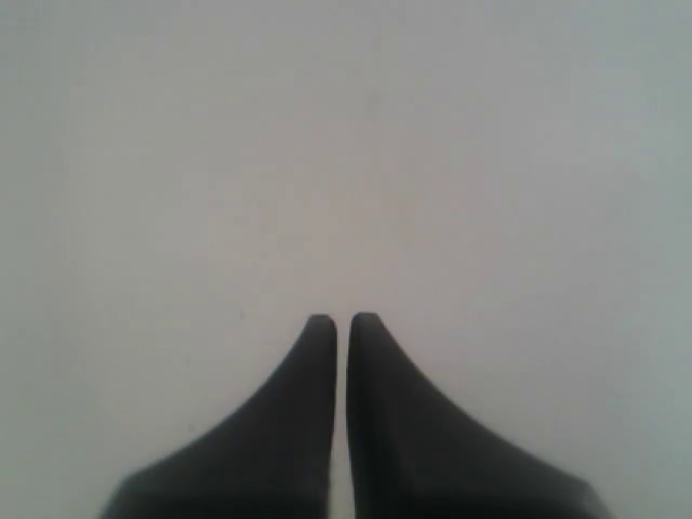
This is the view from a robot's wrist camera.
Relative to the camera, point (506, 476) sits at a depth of 2.2 in.
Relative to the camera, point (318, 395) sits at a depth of 3.3 in.
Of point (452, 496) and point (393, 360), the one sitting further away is point (393, 360).
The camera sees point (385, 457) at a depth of 2.6 in.
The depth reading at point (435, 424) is 2.8 in.
